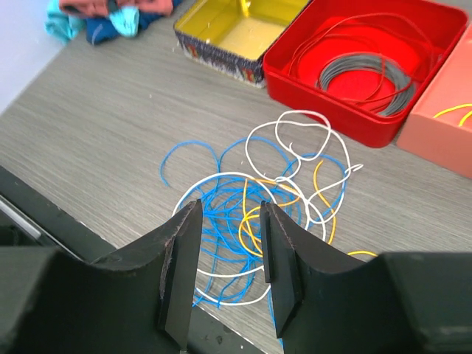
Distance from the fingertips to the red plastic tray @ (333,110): 24.1 centimeters.
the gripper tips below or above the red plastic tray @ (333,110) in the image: Below.
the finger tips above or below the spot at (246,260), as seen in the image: Above.
